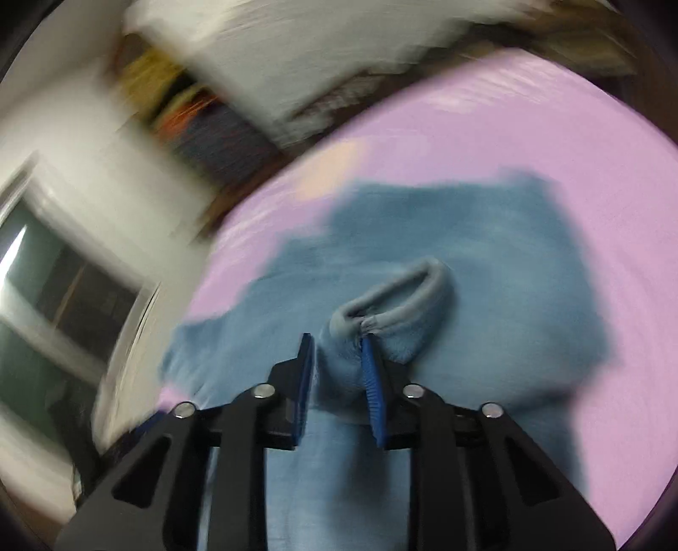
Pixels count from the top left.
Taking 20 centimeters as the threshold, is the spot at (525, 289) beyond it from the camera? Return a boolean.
false
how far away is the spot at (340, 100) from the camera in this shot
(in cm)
69.8 centimeters
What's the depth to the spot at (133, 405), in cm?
77.4 centimeters
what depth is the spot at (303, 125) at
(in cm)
84.7 centimeters
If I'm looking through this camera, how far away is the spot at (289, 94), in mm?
813 millimeters
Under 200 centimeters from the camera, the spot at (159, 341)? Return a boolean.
true
